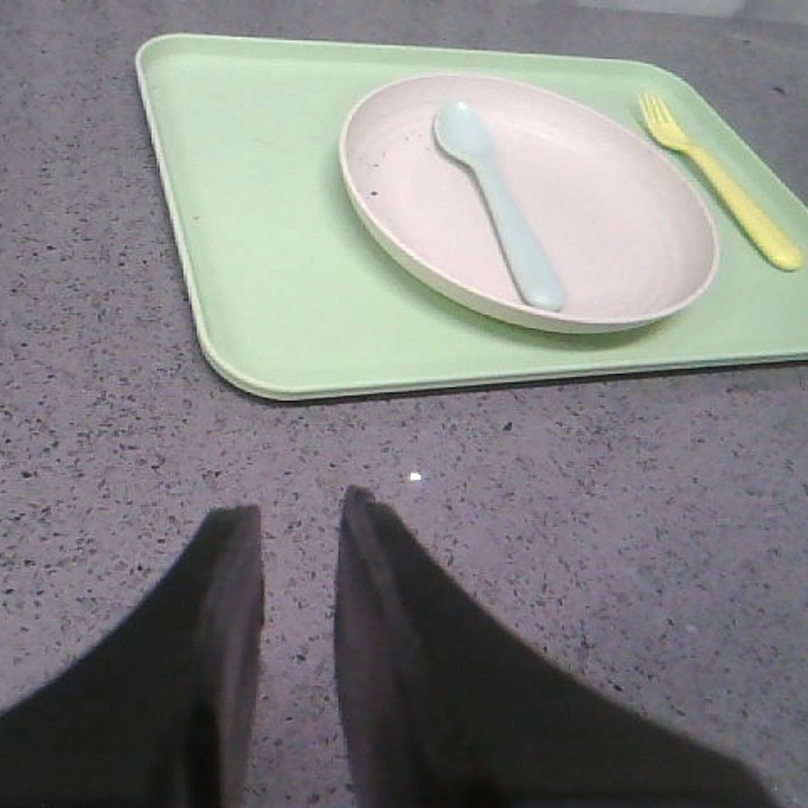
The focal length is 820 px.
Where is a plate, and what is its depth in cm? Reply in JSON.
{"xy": [601, 202], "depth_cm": 45.7}
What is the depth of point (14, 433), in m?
0.300
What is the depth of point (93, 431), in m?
0.306
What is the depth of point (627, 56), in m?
0.603
